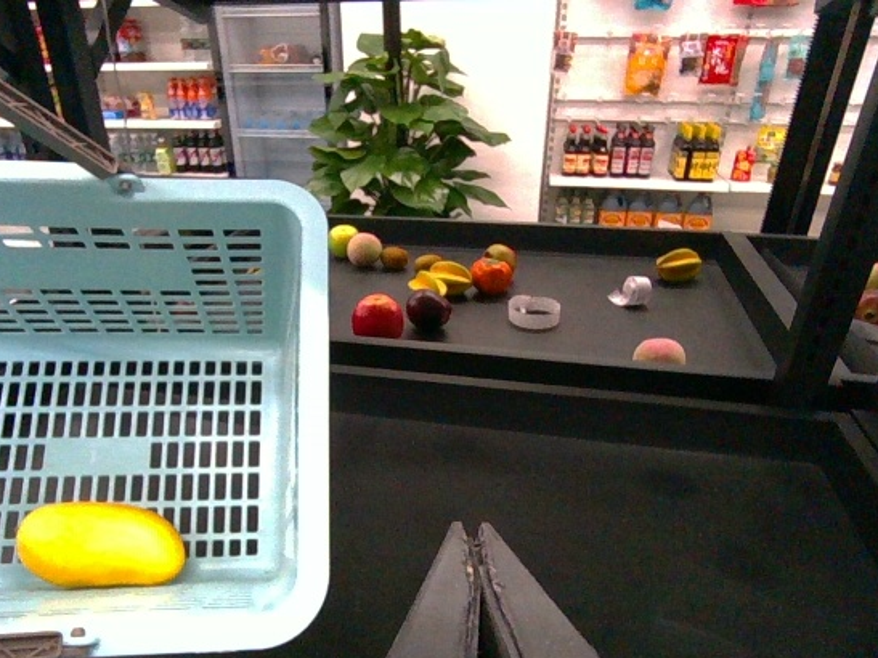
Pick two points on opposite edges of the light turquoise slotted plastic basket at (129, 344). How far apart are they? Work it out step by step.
True span ≈ 26.5 cm
Edges: (108, 180), (108, 655)
Span in the image = 655 - 180 = 475 px
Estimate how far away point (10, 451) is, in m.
0.510
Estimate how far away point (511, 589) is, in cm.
8.1
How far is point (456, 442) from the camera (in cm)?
86.8
